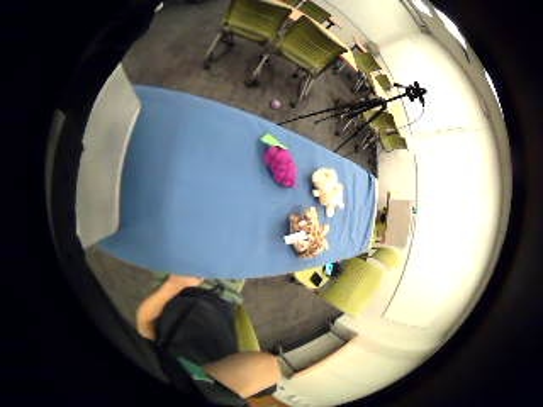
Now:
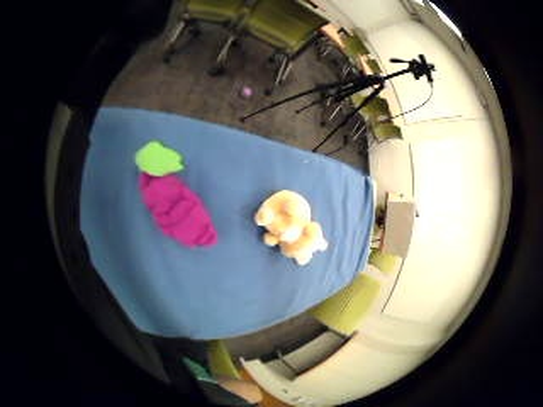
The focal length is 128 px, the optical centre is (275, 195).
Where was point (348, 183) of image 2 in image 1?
[356, 175]
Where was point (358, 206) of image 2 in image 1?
[364, 192]
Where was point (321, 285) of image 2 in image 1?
[339, 243]
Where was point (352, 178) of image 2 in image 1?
[359, 172]
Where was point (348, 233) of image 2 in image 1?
[356, 209]
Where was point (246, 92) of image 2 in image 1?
[276, 104]
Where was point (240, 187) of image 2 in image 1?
[303, 164]
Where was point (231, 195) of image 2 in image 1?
[300, 167]
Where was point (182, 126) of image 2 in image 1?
[280, 130]
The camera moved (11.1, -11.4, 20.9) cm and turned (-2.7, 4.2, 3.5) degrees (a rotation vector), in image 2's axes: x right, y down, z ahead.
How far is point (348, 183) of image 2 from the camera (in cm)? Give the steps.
In image 1: (356, 175)
Lens distortion: too large to triangulate
Depth: about 39.1 cm
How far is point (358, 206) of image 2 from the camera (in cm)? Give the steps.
In image 1: (364, 192)
Lens distortion: too large to triangulate
Depth: about 43.9 cm
